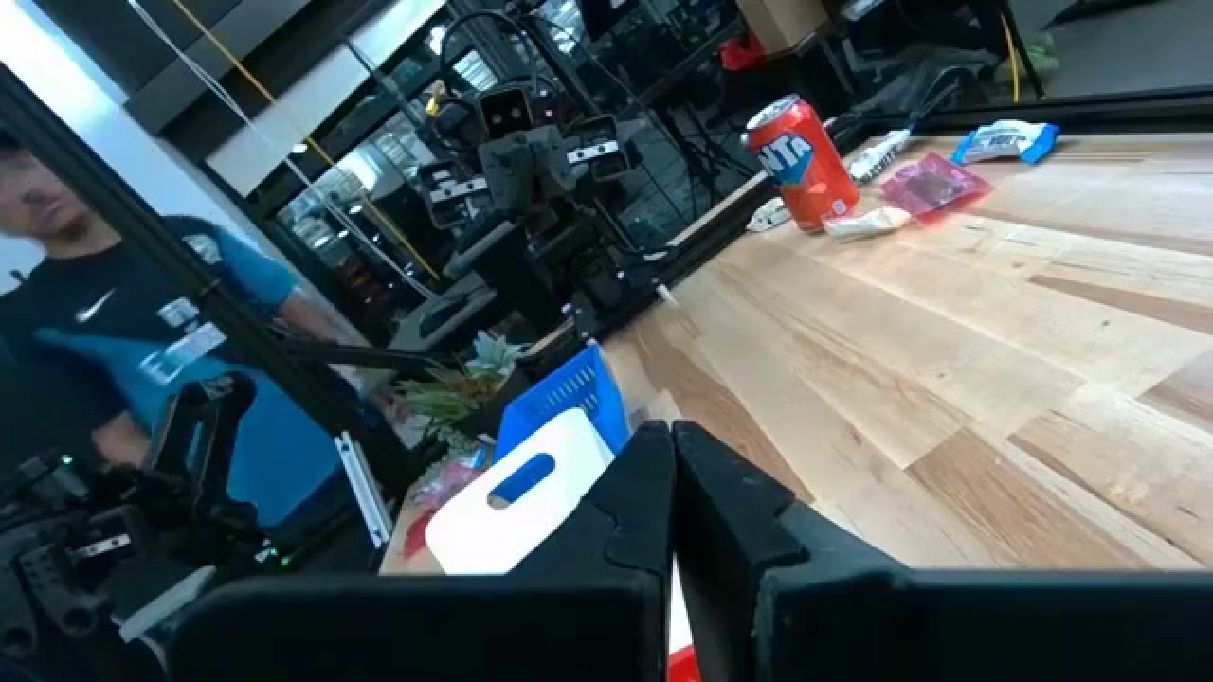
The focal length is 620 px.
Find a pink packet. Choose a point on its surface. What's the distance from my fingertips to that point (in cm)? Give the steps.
Where the fingertips would meet: pixel (678, 446), depth ≈ 10.9 cm
Pink packet: pixel (929, 182), depth ≈ 52.6 cm
Forward = object depth - fingertip depth = 52.6 - 10.9 = 41.7 cm
Right of the fingertips ≈ 25.7 cm
Down from the fingertips ≈ -15.5 cm
Distance = √(forward² + right² + down²) = √(41.7² + 25.7² + (-15.5)²) = 51.4 cm
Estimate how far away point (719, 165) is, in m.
3.721
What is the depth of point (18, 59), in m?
2.815
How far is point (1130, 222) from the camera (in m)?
0.348
